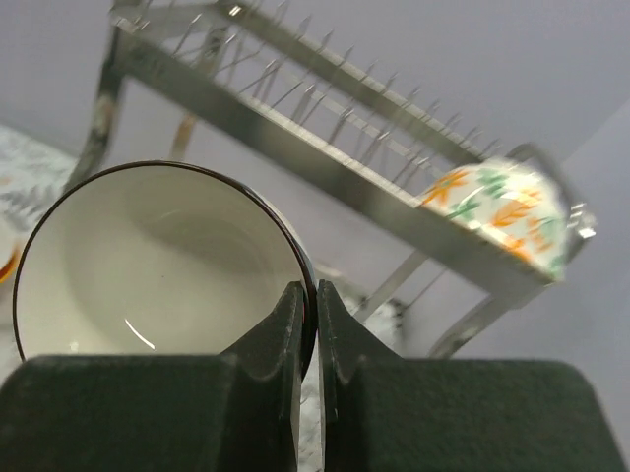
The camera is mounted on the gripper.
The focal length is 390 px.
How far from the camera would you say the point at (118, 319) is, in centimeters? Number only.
16.9

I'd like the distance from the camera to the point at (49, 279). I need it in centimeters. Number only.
15.2

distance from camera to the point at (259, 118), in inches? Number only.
10.0

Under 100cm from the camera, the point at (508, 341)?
yes

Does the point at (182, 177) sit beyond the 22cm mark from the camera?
no

